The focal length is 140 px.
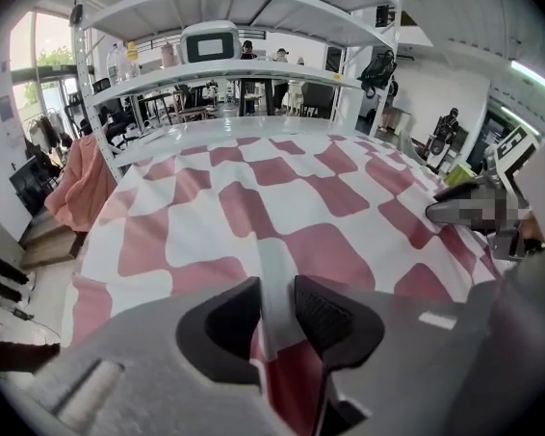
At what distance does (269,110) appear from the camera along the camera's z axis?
1.566m

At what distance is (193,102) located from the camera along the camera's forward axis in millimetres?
2114

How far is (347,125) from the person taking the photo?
1366 millimetres

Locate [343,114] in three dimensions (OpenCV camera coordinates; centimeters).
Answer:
(79.5, -116.3, 129.7)

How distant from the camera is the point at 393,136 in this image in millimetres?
3169

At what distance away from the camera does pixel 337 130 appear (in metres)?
1.075

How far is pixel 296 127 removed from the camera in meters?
0.936

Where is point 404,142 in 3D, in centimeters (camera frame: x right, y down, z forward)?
(82.8, -45.6, 63.9)

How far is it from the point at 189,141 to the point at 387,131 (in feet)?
17.980

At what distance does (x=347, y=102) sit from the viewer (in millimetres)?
1199

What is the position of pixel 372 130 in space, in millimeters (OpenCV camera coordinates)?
(902, -782, 1016)

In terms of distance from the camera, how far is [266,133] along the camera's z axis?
2.586ft

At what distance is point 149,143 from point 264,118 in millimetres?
908

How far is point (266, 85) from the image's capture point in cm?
132.2
